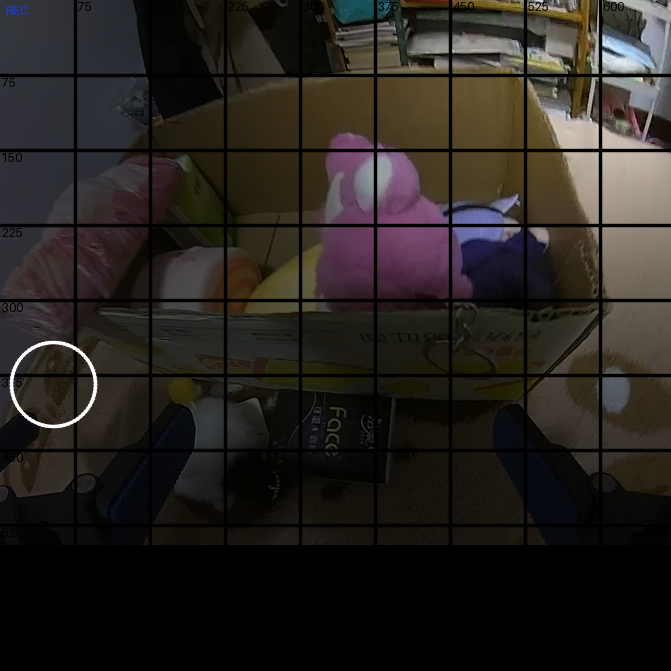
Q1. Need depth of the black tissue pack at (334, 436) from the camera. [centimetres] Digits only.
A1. 16.4

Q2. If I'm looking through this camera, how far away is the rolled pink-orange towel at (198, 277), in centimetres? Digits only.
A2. 16.6

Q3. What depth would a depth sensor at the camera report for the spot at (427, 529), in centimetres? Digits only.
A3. 14.1

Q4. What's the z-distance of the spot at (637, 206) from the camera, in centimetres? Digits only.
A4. 21.6

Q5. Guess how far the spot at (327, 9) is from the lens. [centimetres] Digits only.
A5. 77.4

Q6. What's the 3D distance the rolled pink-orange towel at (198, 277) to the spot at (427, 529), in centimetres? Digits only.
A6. 17.1

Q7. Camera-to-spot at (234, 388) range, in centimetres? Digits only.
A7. 21.2

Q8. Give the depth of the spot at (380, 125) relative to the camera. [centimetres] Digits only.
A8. 19.8

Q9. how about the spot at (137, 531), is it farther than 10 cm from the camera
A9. nope

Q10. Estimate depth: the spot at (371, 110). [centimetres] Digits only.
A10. 19.0

